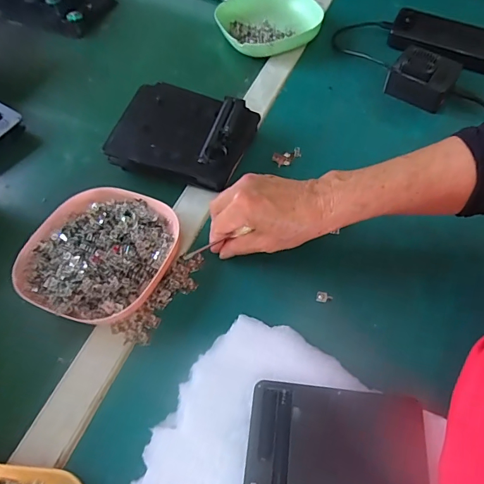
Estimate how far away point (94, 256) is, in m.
0.38
